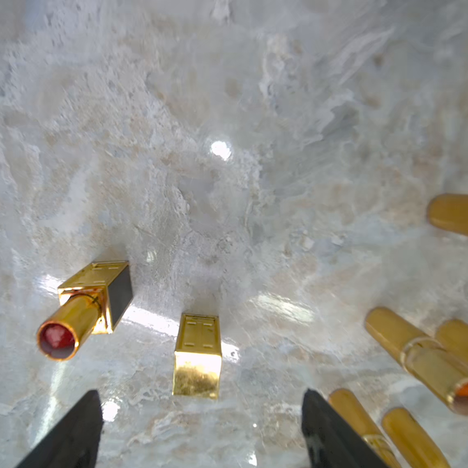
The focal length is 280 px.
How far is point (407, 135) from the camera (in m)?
0.142
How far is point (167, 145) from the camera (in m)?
0.144
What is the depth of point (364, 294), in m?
0.161
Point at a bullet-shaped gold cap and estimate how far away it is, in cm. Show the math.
Location: (413, 442)
Opposite edges: (406, 460), (432, 440)
Apparent size = sqrt((432 - 406)**2 + (460 - 440)**2) = 33 px
Physical size ~ 1.8 cm
Distance = focal length * physical size / apparent size = 280 * 1.8 / 33 = 15.3 cm
